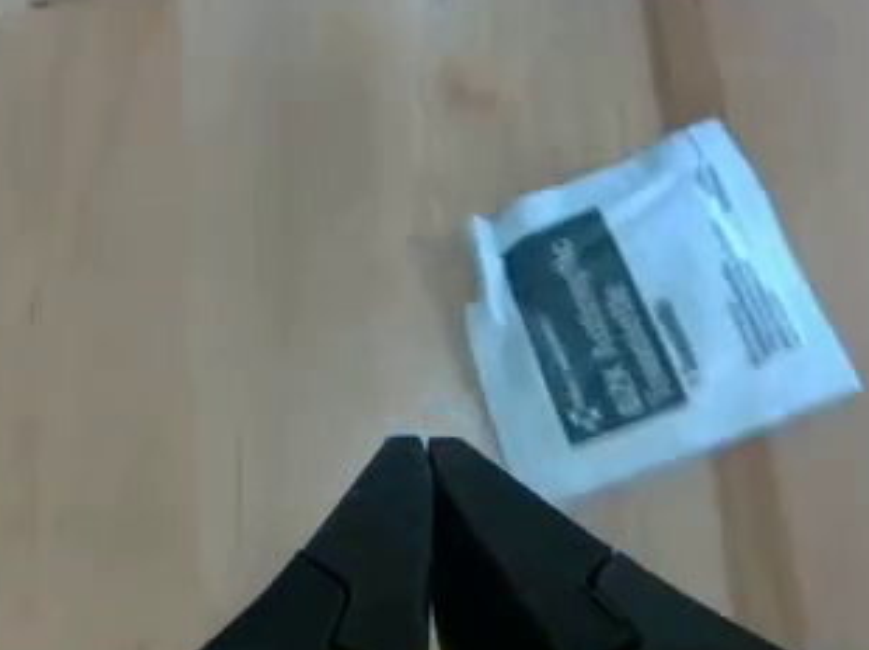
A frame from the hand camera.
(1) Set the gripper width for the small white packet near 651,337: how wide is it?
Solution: I'd say 0.054 meters.
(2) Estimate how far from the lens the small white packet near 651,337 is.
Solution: It's roughly 0.150 meters from the lens.
